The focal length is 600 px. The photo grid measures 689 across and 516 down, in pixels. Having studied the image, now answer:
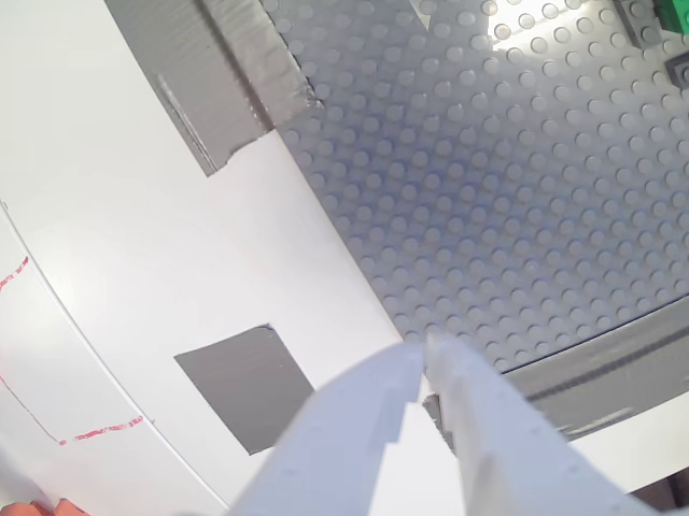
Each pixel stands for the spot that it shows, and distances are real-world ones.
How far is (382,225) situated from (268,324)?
0.061m

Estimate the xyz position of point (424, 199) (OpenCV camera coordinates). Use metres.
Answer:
(0.015, -0.011, 0.185)

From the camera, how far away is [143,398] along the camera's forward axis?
244mm

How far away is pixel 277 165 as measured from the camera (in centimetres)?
18.9

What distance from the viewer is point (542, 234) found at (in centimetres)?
18.3

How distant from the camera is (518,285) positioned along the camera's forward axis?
0.631ft

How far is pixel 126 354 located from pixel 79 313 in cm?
2.9

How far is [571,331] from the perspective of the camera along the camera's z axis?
0.197 metres

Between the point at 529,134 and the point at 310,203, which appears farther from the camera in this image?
the point at 310,203

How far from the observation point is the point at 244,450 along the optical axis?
0.247 m

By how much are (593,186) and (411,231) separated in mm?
61

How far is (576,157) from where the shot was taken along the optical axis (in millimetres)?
172

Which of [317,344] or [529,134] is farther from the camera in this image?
[317,344]

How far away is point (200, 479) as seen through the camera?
0.262 meters

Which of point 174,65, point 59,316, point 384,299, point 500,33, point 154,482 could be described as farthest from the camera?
point 154,482

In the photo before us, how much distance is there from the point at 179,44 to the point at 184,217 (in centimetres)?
6.3

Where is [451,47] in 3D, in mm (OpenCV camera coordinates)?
(22, -55, 163)

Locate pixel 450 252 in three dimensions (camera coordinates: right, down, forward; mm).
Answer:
(24, 5, 190)

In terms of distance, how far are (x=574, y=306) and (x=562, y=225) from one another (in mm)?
32

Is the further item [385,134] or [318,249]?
[318,249]

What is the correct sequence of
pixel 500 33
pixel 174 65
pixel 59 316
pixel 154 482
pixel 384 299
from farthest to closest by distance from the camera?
pixel 154 482 > pixel 59 316 > pixel 384 299 > pixel 174 65 > pixel 500 33

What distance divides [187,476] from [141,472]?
3.2cm

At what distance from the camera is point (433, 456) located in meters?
0.232
